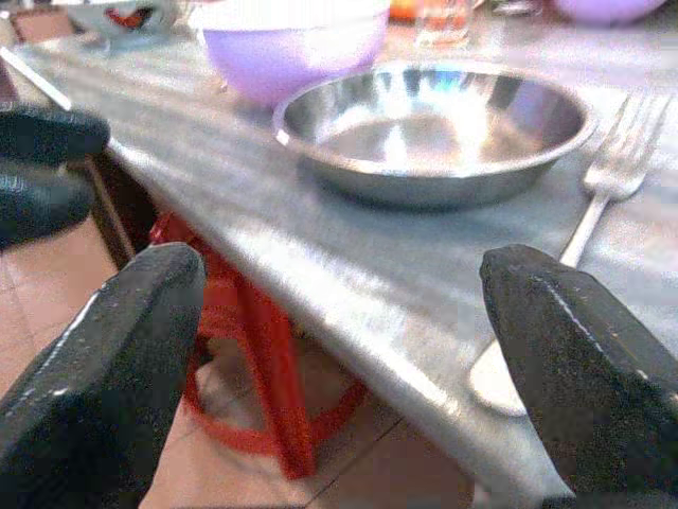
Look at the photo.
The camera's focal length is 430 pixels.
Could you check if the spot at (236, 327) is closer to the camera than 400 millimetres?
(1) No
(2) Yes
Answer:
1
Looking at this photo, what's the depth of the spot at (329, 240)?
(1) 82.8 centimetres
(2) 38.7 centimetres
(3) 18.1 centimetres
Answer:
3
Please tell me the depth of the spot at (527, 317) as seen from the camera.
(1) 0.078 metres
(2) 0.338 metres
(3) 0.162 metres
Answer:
1
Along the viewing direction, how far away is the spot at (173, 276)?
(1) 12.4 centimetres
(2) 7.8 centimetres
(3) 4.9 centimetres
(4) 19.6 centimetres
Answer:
2
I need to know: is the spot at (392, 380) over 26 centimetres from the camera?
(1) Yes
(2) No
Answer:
2
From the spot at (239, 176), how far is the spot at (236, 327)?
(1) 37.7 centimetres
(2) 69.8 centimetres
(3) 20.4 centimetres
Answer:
1
